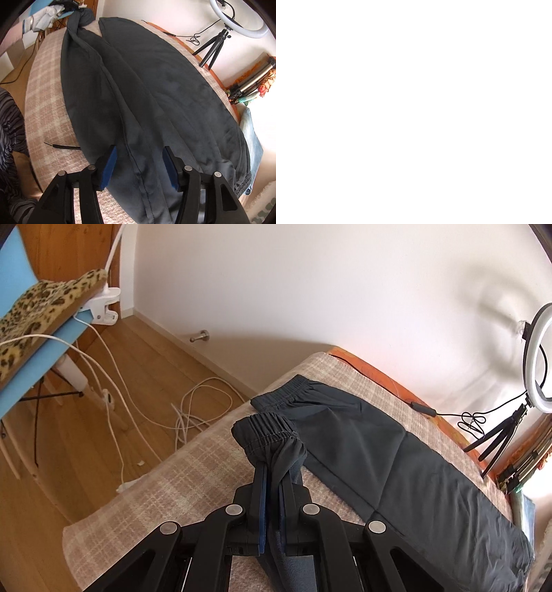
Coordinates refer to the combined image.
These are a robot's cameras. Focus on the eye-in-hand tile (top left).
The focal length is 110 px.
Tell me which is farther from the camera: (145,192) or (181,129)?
(181,129)

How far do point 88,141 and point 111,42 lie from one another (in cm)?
25.5

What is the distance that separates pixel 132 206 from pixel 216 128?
237 mm

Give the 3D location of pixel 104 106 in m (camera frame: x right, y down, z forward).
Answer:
(-0.050, -0.018, 0.146)

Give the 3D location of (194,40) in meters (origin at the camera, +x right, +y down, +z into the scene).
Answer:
(0.240, -0.341, 0.321)

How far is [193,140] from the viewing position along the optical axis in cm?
17.4

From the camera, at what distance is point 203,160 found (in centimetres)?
16.2

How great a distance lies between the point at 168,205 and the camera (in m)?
0.11

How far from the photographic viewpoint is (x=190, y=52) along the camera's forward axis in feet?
1.21

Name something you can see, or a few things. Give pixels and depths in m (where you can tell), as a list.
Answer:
- tripod (215,44): 0.232 m
- beige plaid cloth (46,89)
- lifted cuff (82,17)
- folded blue cloth (250,131)
- black drawstring (65,146): 0.119 m

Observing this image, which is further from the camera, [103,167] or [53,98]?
[53,98]

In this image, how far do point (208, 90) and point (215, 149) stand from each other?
17.3cm

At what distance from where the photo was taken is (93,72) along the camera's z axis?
0.17m

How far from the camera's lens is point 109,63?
0.17 metres

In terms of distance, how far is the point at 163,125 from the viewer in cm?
14.1

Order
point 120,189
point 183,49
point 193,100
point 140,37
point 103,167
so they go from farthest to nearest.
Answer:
1. point 183,49
2. point 140,37
3. point 193,100
4. point 120,189
5. point 103,167

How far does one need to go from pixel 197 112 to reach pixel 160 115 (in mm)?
107

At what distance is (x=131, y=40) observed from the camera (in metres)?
0.25
